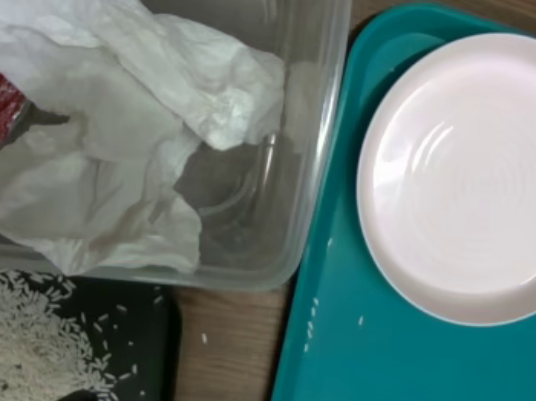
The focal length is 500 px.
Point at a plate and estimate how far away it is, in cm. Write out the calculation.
Position in the image: (490, 170)
Edges: (489, 34), (489, 325)
Size in the image = 325 - 34 = 291 px
Actual size ~ 18.6 cm
Depth = focal length * actual size / size in the image = 500 * 18.6 / 291 = 32.0 cm
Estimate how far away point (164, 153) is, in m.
0.25
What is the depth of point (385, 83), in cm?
30.9
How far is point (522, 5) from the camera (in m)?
0.32
